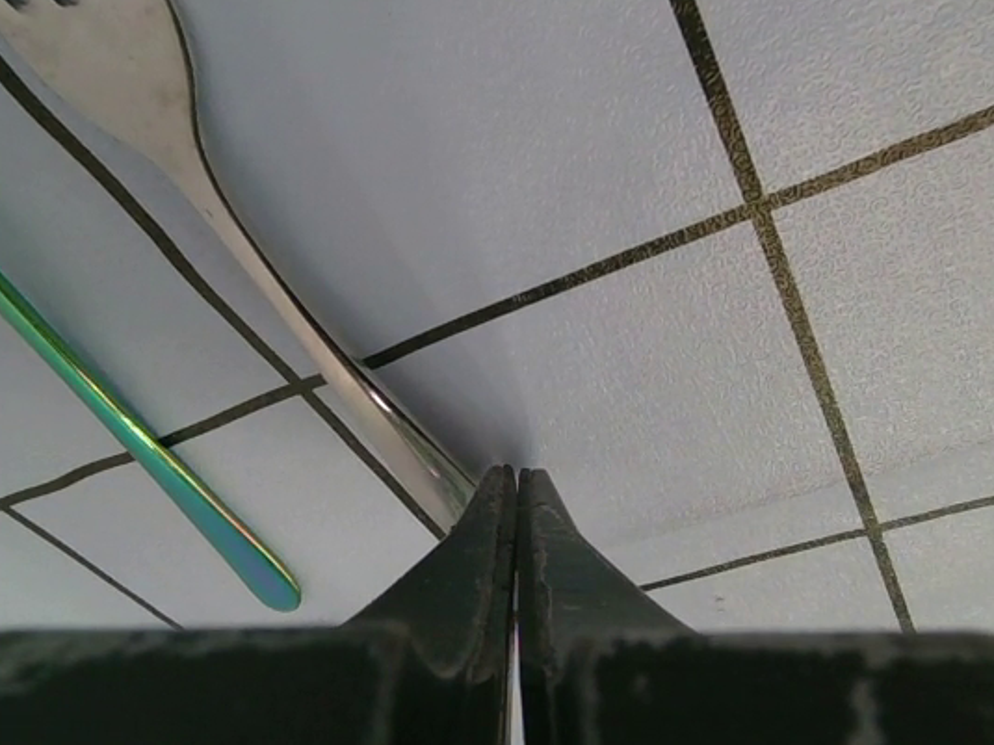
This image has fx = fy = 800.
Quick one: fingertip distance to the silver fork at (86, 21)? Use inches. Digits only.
3.8
